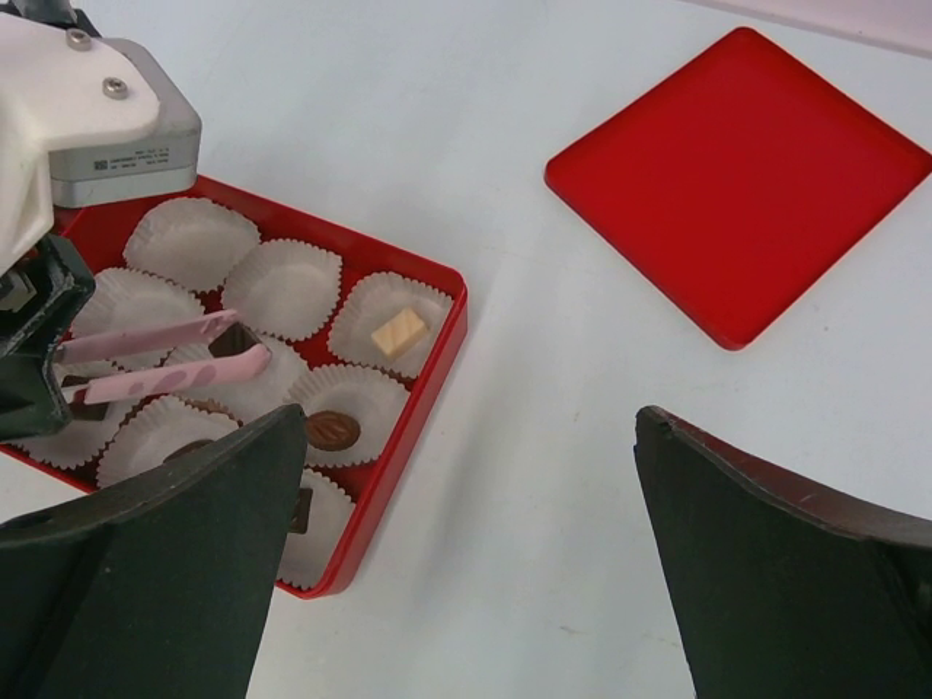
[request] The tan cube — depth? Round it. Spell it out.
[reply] thirty-eight centimetres
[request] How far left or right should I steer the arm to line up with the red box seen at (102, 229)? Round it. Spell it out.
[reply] twenty-four centimetres to the left
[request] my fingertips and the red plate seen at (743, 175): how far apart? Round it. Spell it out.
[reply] forty centimetres
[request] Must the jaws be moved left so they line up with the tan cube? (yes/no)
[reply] yes
